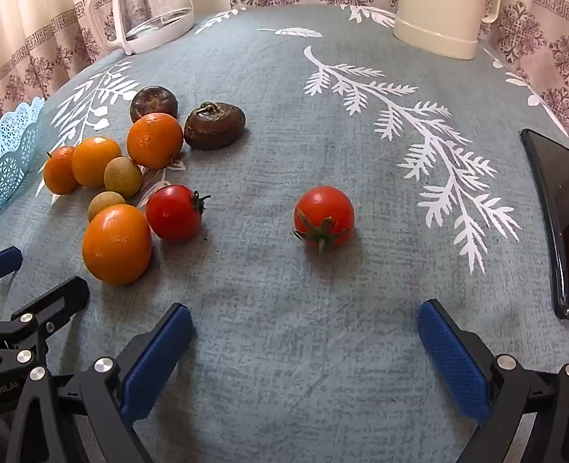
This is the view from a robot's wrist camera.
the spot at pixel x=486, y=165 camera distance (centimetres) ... 14.8
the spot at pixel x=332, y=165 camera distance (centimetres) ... 15.7
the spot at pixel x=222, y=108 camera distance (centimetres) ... 17.2
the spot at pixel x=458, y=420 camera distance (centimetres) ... 7.5
